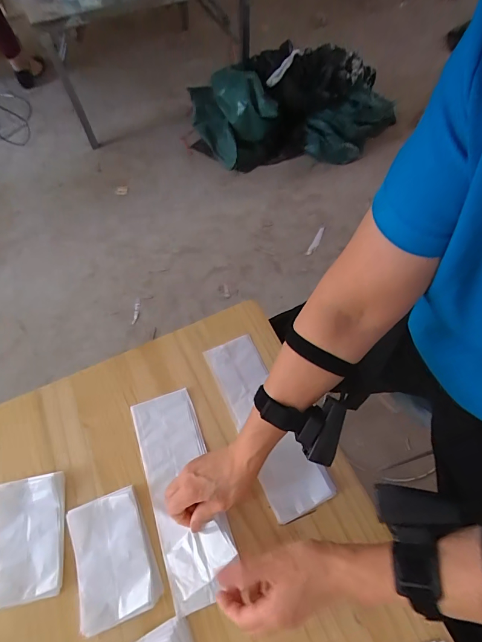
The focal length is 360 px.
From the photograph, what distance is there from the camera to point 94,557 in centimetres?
42.2

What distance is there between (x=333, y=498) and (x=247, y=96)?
1259 millimetres

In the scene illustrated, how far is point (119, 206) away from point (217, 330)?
0.931 m

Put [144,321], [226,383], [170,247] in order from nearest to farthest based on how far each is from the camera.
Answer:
[226,383] < [144,321] < [170,247]

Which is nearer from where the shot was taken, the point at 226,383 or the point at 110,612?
the point at 110,612

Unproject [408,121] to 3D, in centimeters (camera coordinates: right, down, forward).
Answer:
(65.8, -78.4, 141.8)

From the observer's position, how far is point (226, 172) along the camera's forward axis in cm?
132.8

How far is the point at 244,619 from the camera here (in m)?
0.349

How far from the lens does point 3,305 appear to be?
3.637 ft

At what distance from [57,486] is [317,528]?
329 millimetres

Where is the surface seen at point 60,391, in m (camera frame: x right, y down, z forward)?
(-0.252, 0.099, 0.504)

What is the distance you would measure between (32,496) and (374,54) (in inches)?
66.54

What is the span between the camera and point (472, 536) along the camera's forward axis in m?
0.304

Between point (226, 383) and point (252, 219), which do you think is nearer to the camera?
point (226, 383)

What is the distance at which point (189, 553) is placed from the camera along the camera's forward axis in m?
0.414

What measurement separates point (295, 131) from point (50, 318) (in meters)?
1.065

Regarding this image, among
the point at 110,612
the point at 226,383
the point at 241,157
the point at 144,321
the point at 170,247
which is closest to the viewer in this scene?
the point at 110,612

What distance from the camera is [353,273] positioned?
1.077 feet

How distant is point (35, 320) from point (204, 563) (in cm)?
93.9

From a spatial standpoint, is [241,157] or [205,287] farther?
[241,157]

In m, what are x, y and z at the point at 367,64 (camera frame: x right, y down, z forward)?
(0.470, -0.954, 1.341)

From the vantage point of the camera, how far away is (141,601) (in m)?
0.402

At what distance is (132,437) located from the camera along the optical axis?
0.506 meters
